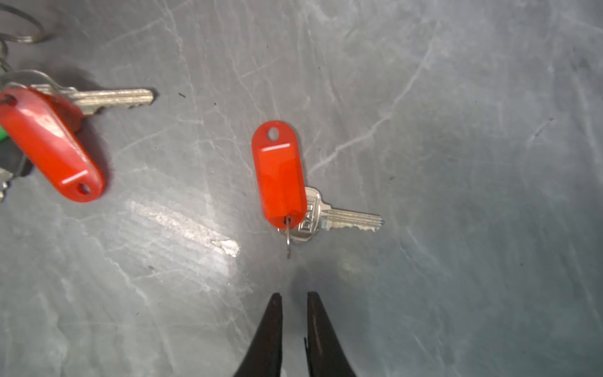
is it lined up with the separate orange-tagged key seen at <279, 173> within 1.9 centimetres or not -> No
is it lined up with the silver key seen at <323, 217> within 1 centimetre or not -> No
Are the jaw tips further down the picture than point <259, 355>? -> No
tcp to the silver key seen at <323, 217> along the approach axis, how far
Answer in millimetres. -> 26 millimetres
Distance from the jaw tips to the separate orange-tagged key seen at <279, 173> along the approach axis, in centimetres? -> 3.0 centimetres
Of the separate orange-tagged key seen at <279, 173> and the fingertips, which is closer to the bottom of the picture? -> The fingertips
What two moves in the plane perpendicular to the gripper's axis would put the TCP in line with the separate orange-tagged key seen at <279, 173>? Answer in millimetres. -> 5 millimetres to the left; 46 millimetres up
